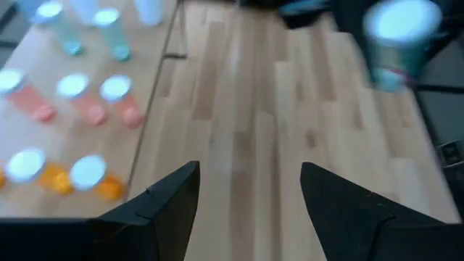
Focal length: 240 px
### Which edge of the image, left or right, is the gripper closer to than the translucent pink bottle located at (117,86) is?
right

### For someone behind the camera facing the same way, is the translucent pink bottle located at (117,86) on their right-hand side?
no

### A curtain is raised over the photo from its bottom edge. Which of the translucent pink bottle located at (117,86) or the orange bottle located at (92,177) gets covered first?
the orange bottle

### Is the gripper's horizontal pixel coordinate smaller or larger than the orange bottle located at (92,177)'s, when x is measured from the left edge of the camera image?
larger

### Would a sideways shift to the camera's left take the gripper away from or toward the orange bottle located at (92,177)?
toward

